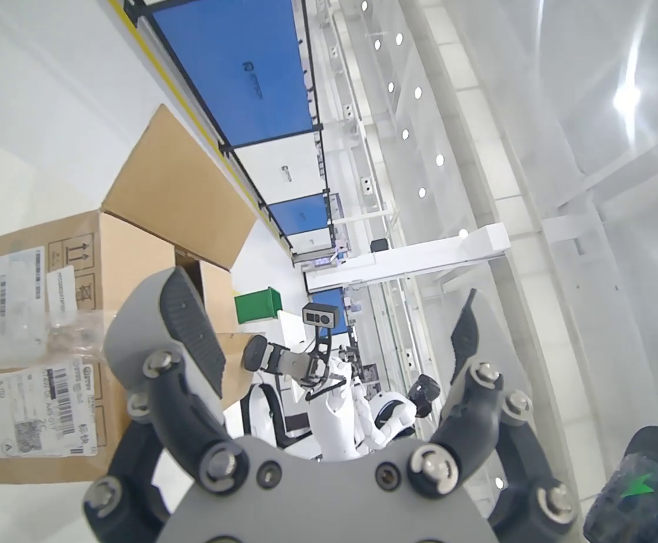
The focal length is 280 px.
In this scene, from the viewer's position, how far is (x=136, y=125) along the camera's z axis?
1.62 metres

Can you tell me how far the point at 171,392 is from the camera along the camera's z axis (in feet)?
0.23

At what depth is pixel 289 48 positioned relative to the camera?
2170 mm

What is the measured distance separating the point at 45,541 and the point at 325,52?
7.92 m

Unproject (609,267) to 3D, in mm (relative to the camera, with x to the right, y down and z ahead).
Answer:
(3758, -57, 3570)

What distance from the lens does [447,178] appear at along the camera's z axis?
217.56 inches

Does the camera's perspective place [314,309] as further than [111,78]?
No

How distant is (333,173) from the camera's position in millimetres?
6334

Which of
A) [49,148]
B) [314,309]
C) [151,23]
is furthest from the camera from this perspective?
[151,23]

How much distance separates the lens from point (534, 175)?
14.252 feet

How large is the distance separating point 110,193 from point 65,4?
1.78m

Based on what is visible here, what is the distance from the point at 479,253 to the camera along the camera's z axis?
16.331 ft

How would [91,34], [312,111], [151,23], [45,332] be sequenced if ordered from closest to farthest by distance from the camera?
[45,332], [91,34], [151,23], [312,111]

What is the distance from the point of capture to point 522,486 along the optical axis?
0.06 meters

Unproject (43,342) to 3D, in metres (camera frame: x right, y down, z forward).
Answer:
(-0.248, 0.062, 0.229)

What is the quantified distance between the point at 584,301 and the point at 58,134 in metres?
5.80

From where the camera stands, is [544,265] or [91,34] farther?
[544,265]

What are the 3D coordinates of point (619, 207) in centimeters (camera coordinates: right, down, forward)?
(362.7, -79.9, 328.3)

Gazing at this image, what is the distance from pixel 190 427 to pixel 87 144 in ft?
5.57

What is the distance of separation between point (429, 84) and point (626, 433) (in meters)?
6.67

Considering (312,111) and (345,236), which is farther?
(345,236)

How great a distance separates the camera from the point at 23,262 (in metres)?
0.25

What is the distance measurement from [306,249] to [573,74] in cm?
510.9
